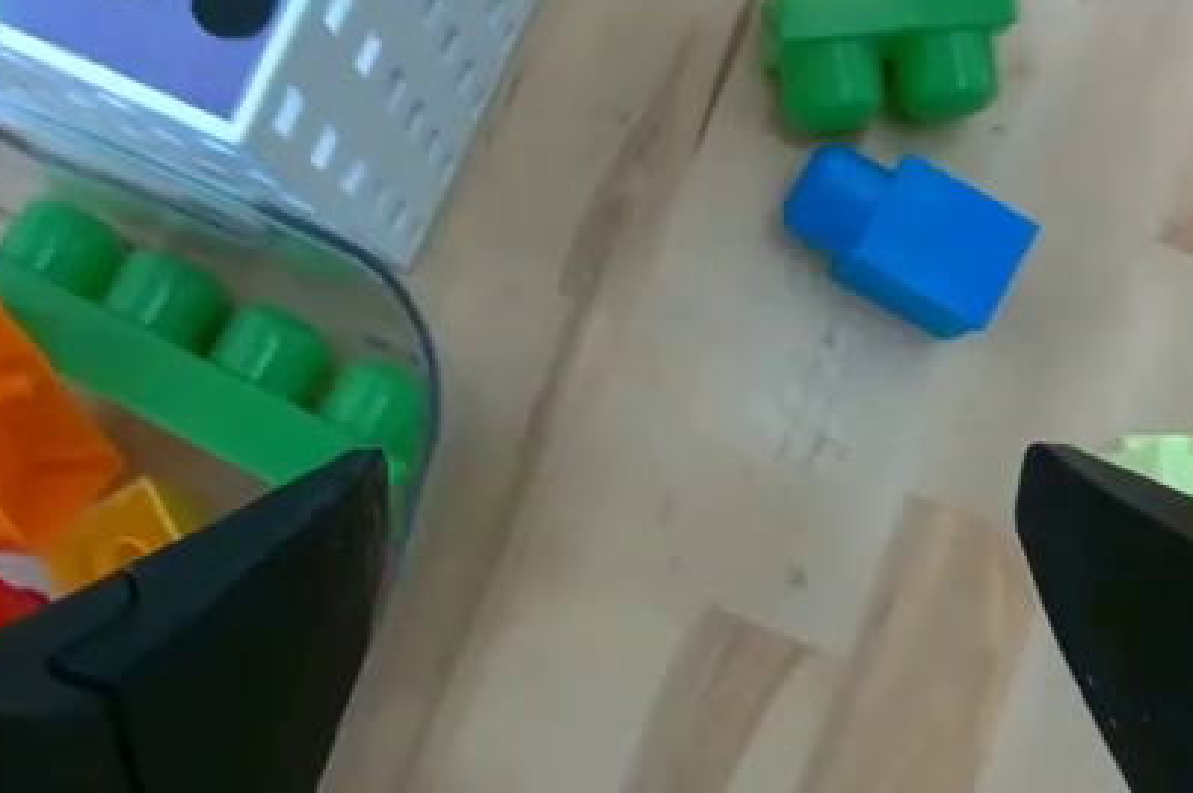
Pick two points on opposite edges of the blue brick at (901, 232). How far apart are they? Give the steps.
Physical size ~ 5.8 cm
Endpoints: (800, 176), (1004, 290)
Apparent size = sqrt((1004 - 800)**2 + (290 - 176)**2) = 234 px
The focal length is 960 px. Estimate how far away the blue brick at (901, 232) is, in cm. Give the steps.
Distance from the camera = focal length * physical size / apparent size = 960 * 5.8 / 234 = 23.8 cm
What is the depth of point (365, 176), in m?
0.206
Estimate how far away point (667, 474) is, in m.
0.264
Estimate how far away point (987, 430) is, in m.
0.265
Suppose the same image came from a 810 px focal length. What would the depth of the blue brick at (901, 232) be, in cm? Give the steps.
Distance from the camera = focal length * physical size / apparent size = 810 * 5.8 / 234 = 20.1 cm
